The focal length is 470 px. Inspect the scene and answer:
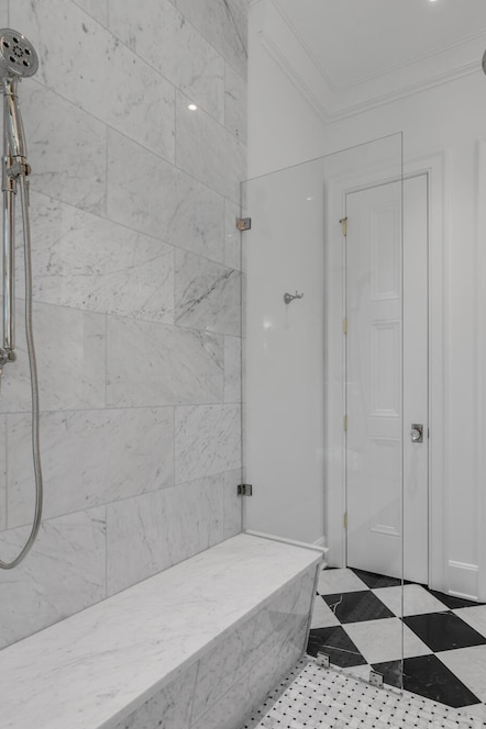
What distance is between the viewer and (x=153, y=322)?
1.64 metres

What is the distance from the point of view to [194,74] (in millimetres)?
1898

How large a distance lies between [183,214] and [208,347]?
509 mm

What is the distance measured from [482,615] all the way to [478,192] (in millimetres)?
2105

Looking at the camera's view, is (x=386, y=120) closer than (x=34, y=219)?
No

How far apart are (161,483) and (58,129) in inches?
44.6

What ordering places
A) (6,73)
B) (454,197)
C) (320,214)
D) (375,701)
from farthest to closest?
(454,197)
(320,214)
(375,701)
(6,73)

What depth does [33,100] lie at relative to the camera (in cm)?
131

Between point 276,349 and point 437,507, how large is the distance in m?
1.25

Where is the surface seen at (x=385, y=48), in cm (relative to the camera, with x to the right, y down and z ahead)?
(76, -168, 253)

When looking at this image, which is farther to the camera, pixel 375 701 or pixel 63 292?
pixel 375 701

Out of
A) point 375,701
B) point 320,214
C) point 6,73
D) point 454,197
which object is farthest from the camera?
point 454,197

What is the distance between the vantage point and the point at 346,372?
1.86m

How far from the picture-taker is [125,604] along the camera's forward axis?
1384mm

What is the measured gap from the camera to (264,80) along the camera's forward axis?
2347mm

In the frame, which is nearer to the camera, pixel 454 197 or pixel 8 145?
pixel 8 145

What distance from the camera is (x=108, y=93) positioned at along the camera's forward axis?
4.99 ft

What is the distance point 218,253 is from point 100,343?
2.42 ft

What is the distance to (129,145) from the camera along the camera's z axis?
1.59 metres

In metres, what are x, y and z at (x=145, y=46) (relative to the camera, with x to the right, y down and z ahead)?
(-0.33, -1.08, 1.67)

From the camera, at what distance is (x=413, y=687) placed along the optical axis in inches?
65.7

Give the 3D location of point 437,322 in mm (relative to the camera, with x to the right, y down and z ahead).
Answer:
(1037, -222, 2451)

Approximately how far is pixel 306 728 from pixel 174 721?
0.57 m
